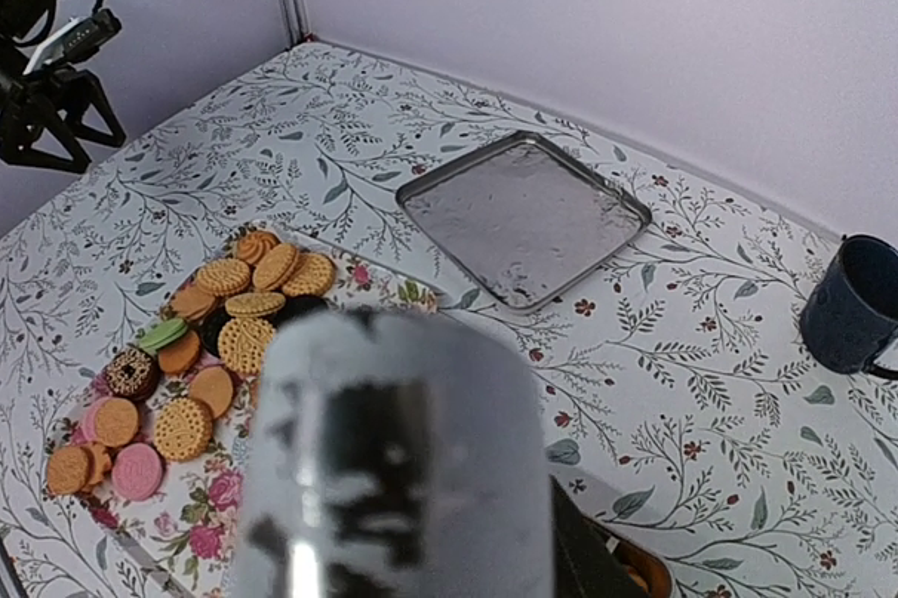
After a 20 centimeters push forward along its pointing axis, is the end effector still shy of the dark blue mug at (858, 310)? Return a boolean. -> false
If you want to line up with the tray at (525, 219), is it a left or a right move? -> right
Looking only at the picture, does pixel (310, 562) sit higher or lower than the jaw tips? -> lower
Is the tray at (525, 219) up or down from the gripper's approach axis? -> down
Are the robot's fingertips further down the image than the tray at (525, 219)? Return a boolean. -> true
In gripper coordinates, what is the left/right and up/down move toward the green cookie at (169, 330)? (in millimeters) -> left: 215 millimeters / down: 131 millimeters
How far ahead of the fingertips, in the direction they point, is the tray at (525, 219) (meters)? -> approximately 0.363 meters
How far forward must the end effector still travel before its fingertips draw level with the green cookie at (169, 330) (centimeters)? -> approximately 23.2 centimeters
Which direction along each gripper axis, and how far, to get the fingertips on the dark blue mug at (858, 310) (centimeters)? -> right: 30.3 centimeters / down: 7.7 centimeters / forward: 16.5 centimeters
